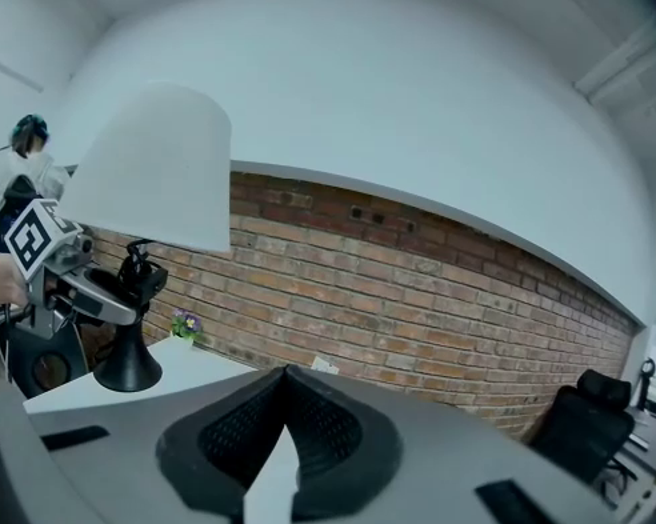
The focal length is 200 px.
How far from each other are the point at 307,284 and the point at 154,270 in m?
0.50

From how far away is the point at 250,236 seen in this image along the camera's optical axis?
0.66m

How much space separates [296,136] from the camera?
1.735 ft

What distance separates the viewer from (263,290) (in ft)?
2.15

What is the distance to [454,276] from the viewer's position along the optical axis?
2.253 ft

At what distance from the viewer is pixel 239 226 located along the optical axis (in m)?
0.66

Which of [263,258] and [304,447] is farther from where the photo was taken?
[263,258]

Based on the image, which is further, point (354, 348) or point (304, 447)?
point (354, 348)

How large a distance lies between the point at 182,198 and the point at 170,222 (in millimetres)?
25

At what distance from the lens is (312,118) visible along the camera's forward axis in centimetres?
53.0

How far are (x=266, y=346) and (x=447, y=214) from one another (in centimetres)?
74.6

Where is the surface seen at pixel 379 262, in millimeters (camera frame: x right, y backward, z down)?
(171, -675, 0)

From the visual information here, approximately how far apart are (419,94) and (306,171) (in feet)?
1.57

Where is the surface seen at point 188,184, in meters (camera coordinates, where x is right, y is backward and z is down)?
(-0.122, -0.147, -0.071)

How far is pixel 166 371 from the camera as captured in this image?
0.45 metres

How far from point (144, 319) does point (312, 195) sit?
2.861 ft

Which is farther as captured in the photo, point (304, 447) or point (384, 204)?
point (384, 204)

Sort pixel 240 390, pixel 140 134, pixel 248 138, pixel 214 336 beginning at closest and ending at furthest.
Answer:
pixel 240 390 → pixel 140 134 → pixel 248 138 → pixel 214 336

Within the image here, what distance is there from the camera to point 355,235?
26.49 inches

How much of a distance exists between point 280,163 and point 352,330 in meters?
0.57

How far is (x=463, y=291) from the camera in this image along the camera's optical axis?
68.8 centimetres

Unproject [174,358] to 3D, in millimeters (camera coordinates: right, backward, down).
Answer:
(-510, -518, 333)

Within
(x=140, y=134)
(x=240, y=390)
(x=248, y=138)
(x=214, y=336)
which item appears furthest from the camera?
(x=214, y=336)
